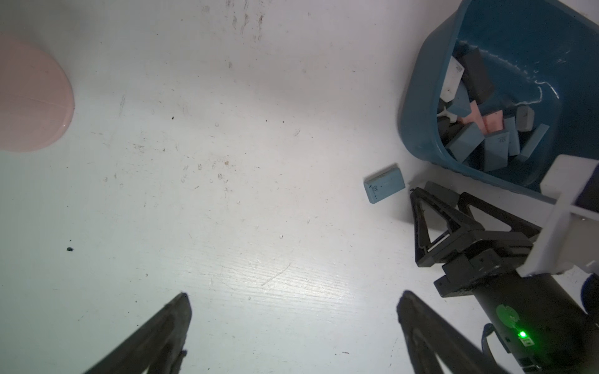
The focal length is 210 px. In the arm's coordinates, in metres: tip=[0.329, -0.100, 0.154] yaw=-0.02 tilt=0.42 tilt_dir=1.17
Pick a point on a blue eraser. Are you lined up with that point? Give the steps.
Blue eraser: pixel (387, 183)
Where the gripper would land: (276, 220)
Offset right in the picture ≈ 0.130 m
Offset up in the picture ≈ 0.038 m
Picture right, in the arm's axes = (cos(yaw), sin(yaw)) = (cos(-0.02), sin(-0.02)) = (1.000, -0.020)
Picture up, in the arm's axes = (-sin(yaw), cos(yaw)) = (0.020, 1.000)
Move = offset right × picture right + offset up × picture up = 0.130 × (1.000, -0.020) + 0.038 × (0.020, 1.000) = (0.131, 0.035) m
Goal = tip + move = (0.329, -0.100) + (0.131, 0.035) = (0.460, -0.065) m
Length of the move = √(0.131² + 0.035²) = 0.136 m
Lined up (within 0.02 m)? 0.136 ≥ 0.02, so no
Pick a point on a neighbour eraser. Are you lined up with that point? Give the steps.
Neighbour eraser: pixel (454, 73)
Where the gripper would land: (276, 220)
Offset right in the picture ≈ 0.191 m
Offset up in the picture ≈ 0.149 m
Picture right, in the arm's axes = (cos(yaw), sin(yaw)) = (cos(-0.02), sin(-0.02)) = (1.000, -0.020)
Picture up, in the arm's axes = (-sin(yaw), cos(yaw)) = (0.020, 1.000)
Move = offset right × picture right + offset up × picture up = 0.191 × (1.000, -0.020) + 0.149 × (0.020, 1.000) = (0.194, 0.145) m
Goal = tip + move = (0.329, -0.100) + (0.194, 0.145) = (0.523, 0.045) m
Length of the move = √(0.194² + 0.145²) = 0.242 m
Lined up (within 0.02 m)? 0.242 ≥ 0.02, so no
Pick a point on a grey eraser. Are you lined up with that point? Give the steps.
Grey eraser: pixel (525, 113)
Where the gripper would land: (276, 220)
Offset right in the picture ≈ 0.292 m
Offset up in the picture ≈ 0.113 m
Picture right, in the arm's axes = (cos(yaw), sin(yaw)) = (cos(-0.02), sin(-0.02)) = (1.000, -0.020)
Picture up, in the arm's axes = (-sin(yaw), cos(yaw)) = (0.020, 1.000)
Move = offset right × picture right + offset up × picture up = 0.292 × (1.000, -0.020) + 0.113 × (0.020, 1.000) = (0.294, 0.107) m
Goal = tip + move = (0.329, -0.100) + (0.294, 0.107) = (0.623, 0.007) m
Length of the move = √(0.294² + 0.107²) = 0.313 m
Lined up (within 0.02 m)? 0.313 ≥ 0.02, so no
